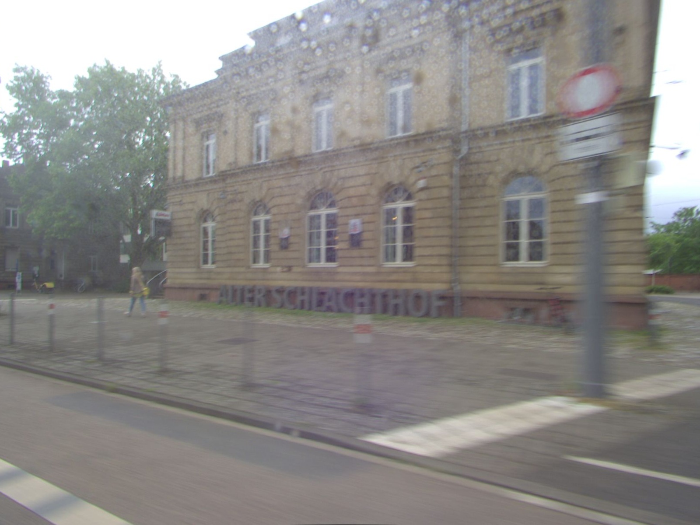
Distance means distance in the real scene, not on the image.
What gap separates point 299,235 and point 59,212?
27.5 metres

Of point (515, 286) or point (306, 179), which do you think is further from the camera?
point (306, 179)

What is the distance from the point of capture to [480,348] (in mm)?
8746

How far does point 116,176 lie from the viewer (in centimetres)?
3725

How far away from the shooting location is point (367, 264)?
15537 mm

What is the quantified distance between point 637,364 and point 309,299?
10982 mm

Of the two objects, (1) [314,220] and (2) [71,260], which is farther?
(2) [71,260]

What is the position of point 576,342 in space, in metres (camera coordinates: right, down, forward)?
(5.16, 1.75, 9.86)

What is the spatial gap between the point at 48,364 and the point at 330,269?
10.3 metres

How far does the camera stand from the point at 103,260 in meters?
46.3

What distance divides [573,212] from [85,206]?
124 ft

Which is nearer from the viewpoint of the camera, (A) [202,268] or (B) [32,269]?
(A) [202,268]

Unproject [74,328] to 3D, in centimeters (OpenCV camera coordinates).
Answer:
(-780, 178, 1197)

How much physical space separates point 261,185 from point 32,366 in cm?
1239

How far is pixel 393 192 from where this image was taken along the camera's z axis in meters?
15.6

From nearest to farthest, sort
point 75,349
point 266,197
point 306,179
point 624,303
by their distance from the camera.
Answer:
point 75,349 < point 624,303 < point 306,179 < point 266,197

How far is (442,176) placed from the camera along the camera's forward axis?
14119 millimetres

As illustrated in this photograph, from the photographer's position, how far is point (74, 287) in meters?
43.8

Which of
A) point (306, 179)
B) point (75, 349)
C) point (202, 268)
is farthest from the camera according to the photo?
point (202, 268)

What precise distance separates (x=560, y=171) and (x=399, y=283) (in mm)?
5912

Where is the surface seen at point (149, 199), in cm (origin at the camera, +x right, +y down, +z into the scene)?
(-2236, -676, 4754)

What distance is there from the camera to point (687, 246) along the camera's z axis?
50.8 meters

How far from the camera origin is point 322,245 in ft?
55.8
